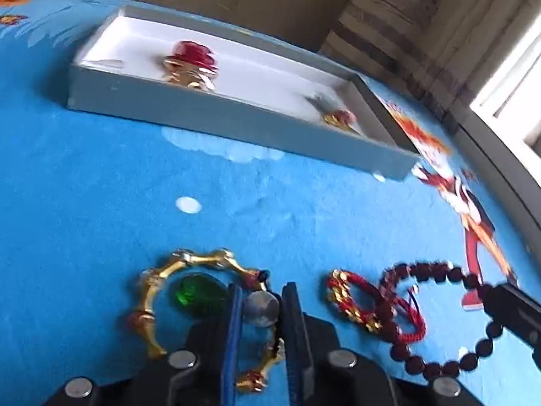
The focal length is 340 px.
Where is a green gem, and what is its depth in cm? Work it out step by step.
Location: (198, 295)
Edge pixels: (190, 314), (210, 275)
Apparent size = sqrt((210 - 190)^2 + (314 - 275)^2) = 44 px
Actual size ≈ 2.0 cm
Depth = focal length * actual size / apparent size = 340 * 2.0 / 44 = 15.5 cm
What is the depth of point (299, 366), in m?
0.079
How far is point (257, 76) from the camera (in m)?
0.338
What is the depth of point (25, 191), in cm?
14.3
